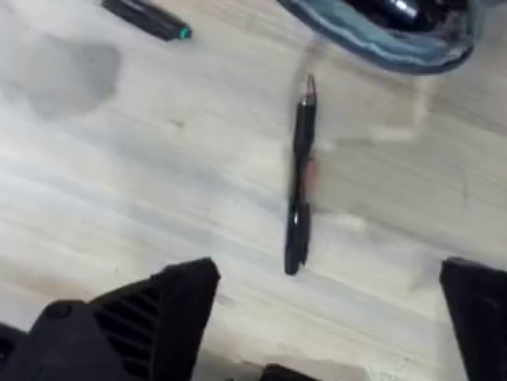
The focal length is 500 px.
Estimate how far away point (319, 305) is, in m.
0.389
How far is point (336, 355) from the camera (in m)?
0.407
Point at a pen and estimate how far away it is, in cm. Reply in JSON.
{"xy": [307, 109], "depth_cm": 31.9}
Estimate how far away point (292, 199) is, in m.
0.349
